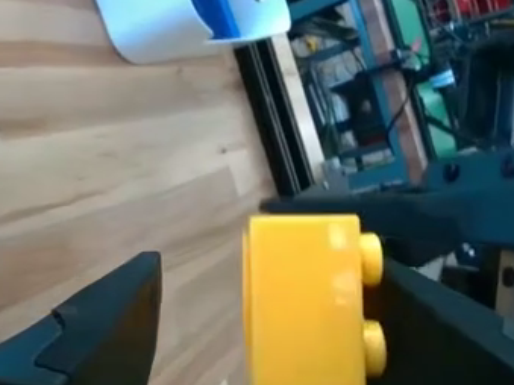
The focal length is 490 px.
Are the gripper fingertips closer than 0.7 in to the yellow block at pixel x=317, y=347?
No.
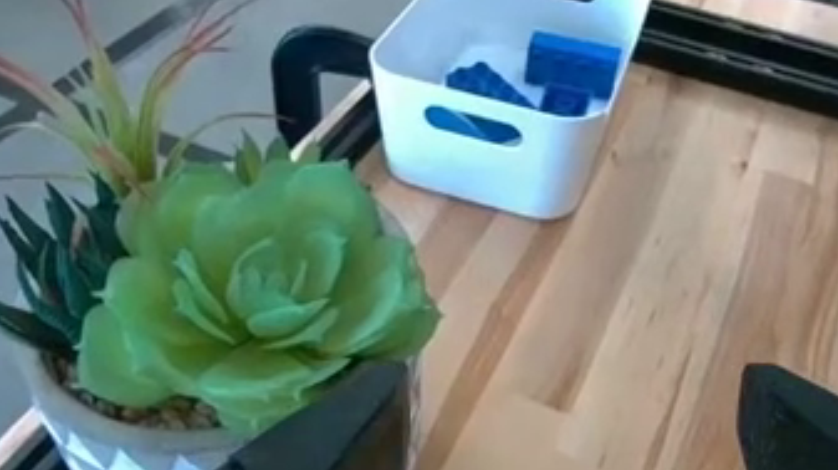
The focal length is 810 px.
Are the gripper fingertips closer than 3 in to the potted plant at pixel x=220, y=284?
No.
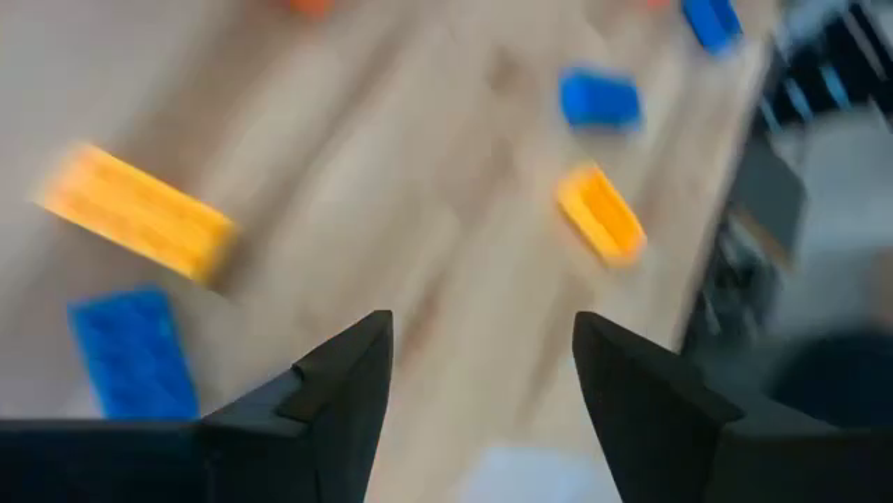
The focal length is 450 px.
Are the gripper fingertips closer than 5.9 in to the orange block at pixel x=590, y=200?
No.
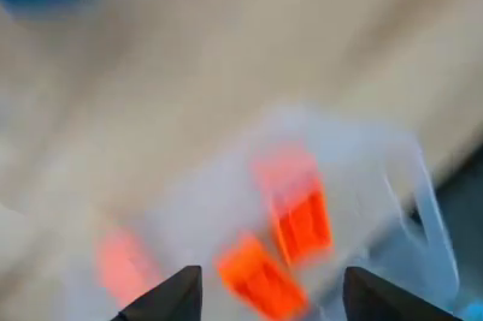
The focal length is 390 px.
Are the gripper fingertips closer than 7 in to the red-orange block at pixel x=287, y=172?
Yes.
